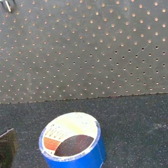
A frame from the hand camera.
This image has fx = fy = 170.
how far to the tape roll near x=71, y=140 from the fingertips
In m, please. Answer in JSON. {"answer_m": 0.210}
